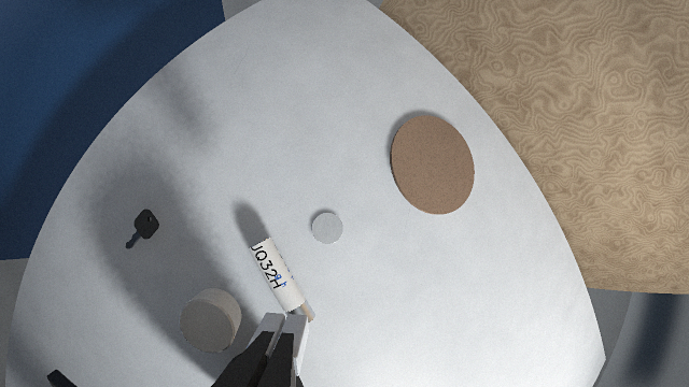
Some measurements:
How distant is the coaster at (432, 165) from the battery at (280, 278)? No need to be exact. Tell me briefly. Just about 154 mm.
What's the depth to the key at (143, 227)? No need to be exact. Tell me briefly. I'd estimate 146 mm.
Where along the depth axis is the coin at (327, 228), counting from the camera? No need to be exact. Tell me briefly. Around 183 mm.
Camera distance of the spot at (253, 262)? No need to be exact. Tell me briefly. Around 169 mm.
